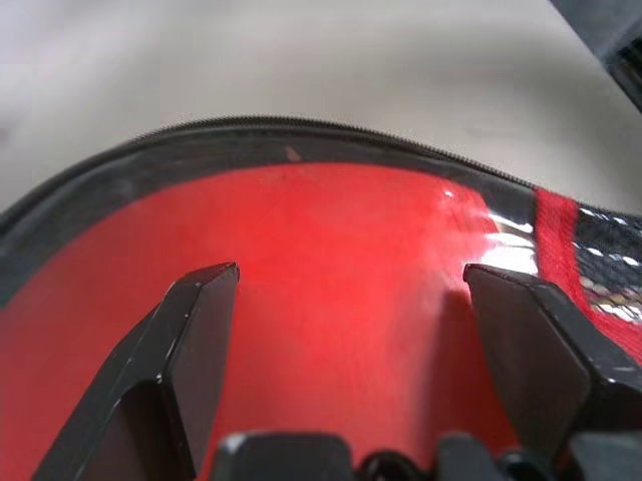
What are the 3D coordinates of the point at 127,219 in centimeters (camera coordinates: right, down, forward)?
(-5.7, -0.7, 12.0)

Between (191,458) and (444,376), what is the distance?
0.060 metres

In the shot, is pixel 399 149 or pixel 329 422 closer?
pixel 329 422

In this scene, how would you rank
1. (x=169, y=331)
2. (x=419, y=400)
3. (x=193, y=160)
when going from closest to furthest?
(x=169, y=331), (x=419, y=400), (x=193, y=160)

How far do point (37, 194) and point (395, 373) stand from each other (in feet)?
0.384

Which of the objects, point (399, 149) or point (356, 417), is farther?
point (399, 149)

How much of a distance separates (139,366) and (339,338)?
2.03 inches

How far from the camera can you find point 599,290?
4.24 inches

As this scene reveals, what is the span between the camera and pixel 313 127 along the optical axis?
0.457 feet

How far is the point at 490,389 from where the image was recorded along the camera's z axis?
92 millimetres

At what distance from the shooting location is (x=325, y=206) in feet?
0.404

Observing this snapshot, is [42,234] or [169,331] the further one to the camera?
[42,234]

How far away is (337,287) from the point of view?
10.8 cm

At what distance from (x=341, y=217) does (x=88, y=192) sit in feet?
0.260

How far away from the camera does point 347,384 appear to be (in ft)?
0.305

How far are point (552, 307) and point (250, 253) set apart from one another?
0.250 feet

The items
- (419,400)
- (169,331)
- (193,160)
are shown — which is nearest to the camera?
(169,331)

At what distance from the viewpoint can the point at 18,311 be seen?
4.14 inches

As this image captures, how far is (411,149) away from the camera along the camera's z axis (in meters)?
0.135

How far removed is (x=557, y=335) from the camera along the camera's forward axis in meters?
0.066

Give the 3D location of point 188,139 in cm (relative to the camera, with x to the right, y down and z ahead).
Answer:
(-4.3, -3.5, 13.3)

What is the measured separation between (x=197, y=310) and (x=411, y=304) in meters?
0.058

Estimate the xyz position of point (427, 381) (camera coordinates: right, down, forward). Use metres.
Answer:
(0.027, 0.033, 0.094)
